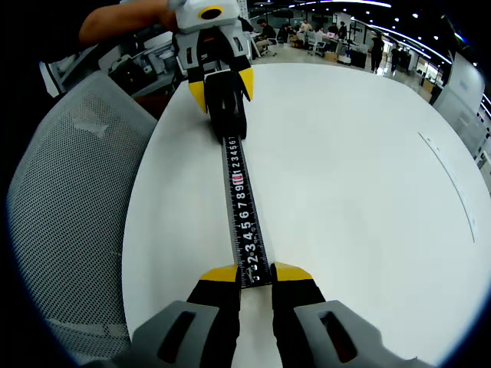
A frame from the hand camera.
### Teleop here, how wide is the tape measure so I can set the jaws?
about 2.4 cm

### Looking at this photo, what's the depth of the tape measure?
about 11.9 cm

